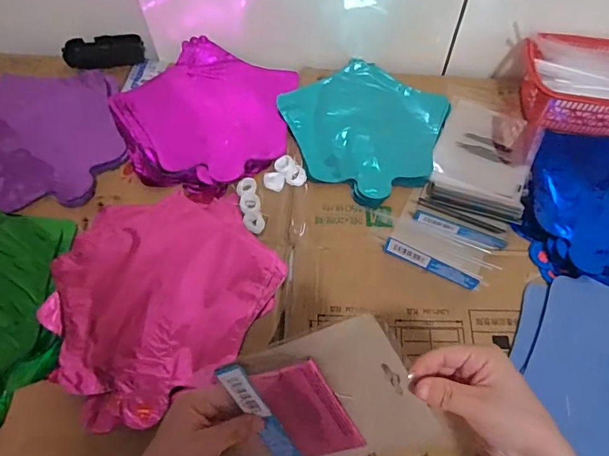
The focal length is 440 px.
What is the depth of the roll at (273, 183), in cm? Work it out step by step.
Edges: (263, 181), (285, 181)
True size: about 2.8 cm
Size in the image = 285 - 263 = 22 px
Distance from the camera = focal length * true size / size in the image = 440 * 2.8 / 22 = 56.0 cm
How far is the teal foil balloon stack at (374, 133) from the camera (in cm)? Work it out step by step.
Edges: (276, 100), (432, 171)
True size: about 23.6 cm
Size in the image = sqrt((432 - 276)^2 + (171 - 100)^2) = 171 px
Distance from the camera = focal length * true size / size in the image = 440 * 23.6 / 171 = 60.7 cm
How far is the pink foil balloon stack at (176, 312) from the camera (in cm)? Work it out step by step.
Edges: (50, 380), (244, 224)
True size: about 27.1 cm
Size in the image = sqrt((244 - 50)^2 + (380 - 224)^2) = 249 px
Distance from the camera = focal length * true size / size in the image = 440 * 27.1 / 249 = 47.9 cm
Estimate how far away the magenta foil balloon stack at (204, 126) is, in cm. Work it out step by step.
Edges: (112, 115), (281, 116)
True size: about 23.4 cm
Size in the image = sqrt((281 - 112)^2 + (116 - 115)^2) = 169 px
Distance from the camera = focal length * true size / size in the image = 440 * 23.4 / 169 = 60.9 cm
